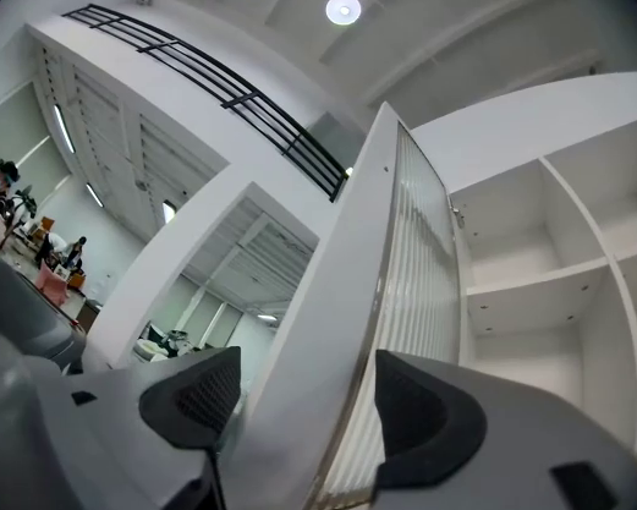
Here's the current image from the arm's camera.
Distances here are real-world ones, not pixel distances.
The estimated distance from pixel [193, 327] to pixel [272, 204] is 6.08 m.
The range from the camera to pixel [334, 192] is 2.14 m.
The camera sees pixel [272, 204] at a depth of 1.45 m.
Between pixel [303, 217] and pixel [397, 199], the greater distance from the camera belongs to pixel [303, 217].
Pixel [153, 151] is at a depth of 1.63 m.
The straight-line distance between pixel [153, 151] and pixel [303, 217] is 2.16 m.
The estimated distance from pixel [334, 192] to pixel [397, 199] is 2.11 m.
